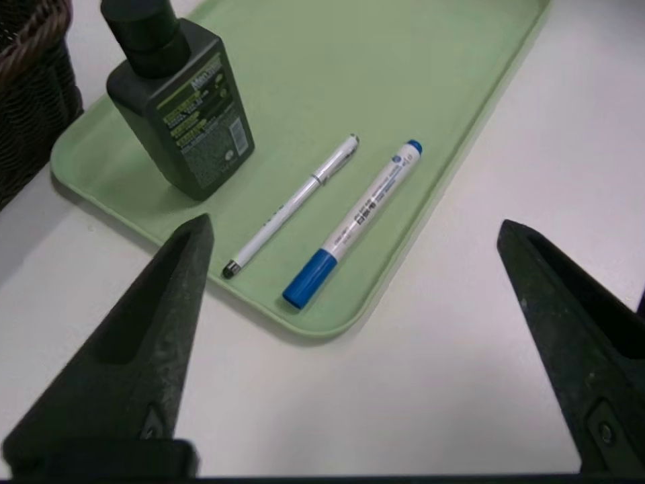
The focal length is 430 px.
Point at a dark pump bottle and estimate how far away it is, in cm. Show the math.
Position in the image: (170, 86)
Edge pixels: (119, 110), (232, 75)
Size in the image = √((232 - 119)² + (110 - 75)²) = 118 px
Actual size ≈ 6.7 cm
Depth = focal length × actual size / size in the image = 430 × 6.7 / 118 = 24.4 cm
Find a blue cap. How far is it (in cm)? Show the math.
Position in the image: (299, 293)
Edge pixels: (290, 303), (330, 254)
Size in the image = √((330 - 290)² + (303 - 254)²) = 63 px
Actual size ≈ 3.9 cm
Depth = focal length × actual size / size in the image = 430 × 3.9 / 63 = 26.6 cm
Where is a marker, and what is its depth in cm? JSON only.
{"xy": [343, 237], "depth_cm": 27.6}
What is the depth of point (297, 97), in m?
0.34
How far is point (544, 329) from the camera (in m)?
0.10
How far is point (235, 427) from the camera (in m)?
0.25
